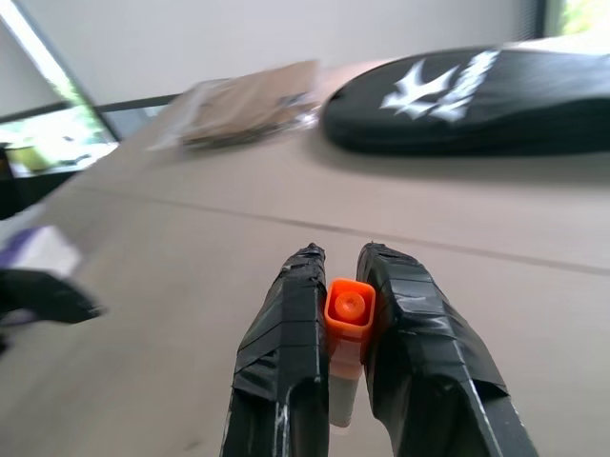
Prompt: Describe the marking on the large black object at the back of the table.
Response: It has a white, jagged, star-like design with some white lettering or marks beside it.

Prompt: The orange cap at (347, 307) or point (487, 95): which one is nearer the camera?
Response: the orange cap at (347, 307)

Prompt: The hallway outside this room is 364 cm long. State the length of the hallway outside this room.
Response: The hallway outside this room is 364 cm long.

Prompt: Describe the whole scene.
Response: Two black, tape-wrapped gripper jaws hold a small object with an orange end above a beige surface. Behind it are a brown item that seems to be in clear plastic and a rounded black object with a white design. The background is blurry, with a pale wall and bright areas at the left and upper right.

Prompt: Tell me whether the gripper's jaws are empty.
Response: No, the jaws are holding a small object with an orange end.

